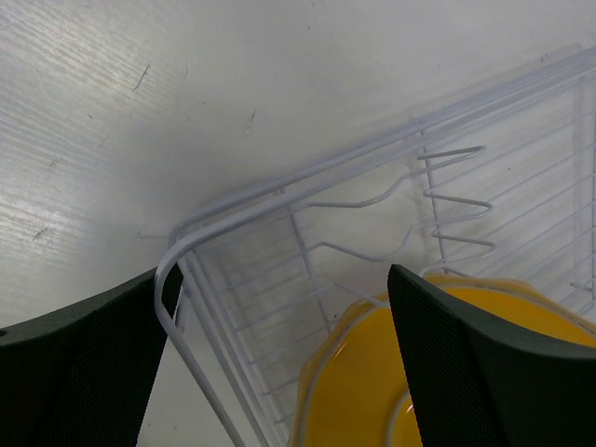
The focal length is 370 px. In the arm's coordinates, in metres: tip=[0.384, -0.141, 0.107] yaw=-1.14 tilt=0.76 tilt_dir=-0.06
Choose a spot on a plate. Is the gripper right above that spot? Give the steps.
Plate: pixel (363, 374)
Going straight down, the gripper lands at: (227, 222)
Gap right in the image ≈ 0.053 m
Gap up in the image ≈ -0.073 m
Image right, in the arm's axes = (cos(yaw), sin(yaw)) = (cos(-1.14), sin(-1.14)) = (0.418, -0.909)
Image up, in the arm's axes = (-sin(yaw), cos(yaw)) = (0.909, 0.418)
Move = gap right × image right + gap up × image up = 0.053 × (0.418, -0.909) + (-0.073) × (0.909, 0.418) = (-0.044, -0.079) m
New position = tip + move = (0.384, -0.141) + (-0.044, -0.079) = (0.340, -0.220) m
Length of the move = √((-0.044)² + (-0.079)²) = 0.090 m
Lined up (within 0.02 m)? 0.090 ≥ 0.02, so no
